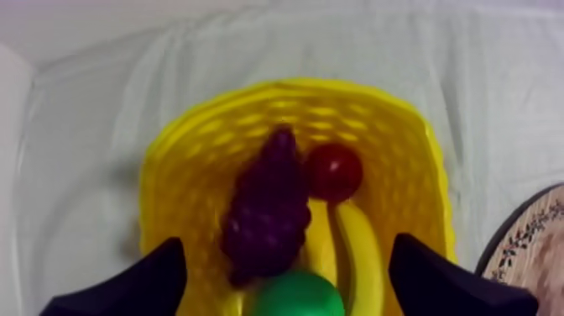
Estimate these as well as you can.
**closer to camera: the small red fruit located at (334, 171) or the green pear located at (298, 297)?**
green pear

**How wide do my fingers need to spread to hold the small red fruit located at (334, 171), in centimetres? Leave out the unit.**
5

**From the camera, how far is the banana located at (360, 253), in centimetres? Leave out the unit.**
26

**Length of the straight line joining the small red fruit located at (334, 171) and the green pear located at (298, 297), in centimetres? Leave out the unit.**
11

